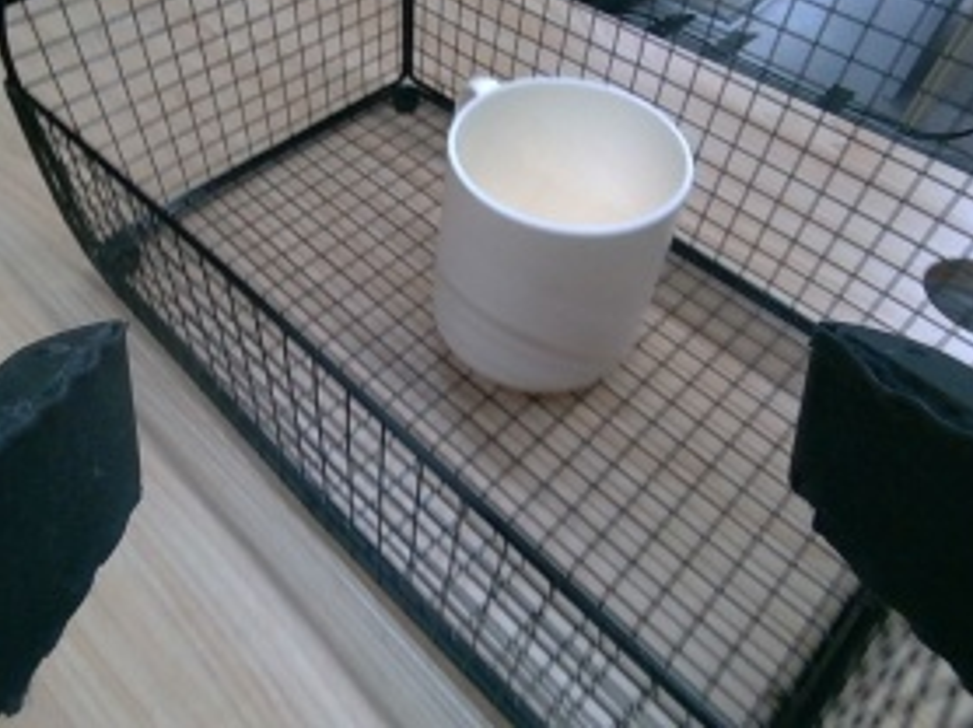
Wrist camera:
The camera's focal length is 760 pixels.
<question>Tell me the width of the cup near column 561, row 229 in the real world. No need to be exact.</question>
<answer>7 cm</answer>
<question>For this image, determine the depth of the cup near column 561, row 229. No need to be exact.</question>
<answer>23 cm</answer>
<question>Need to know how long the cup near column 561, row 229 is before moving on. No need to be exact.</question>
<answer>11 cm</answer>
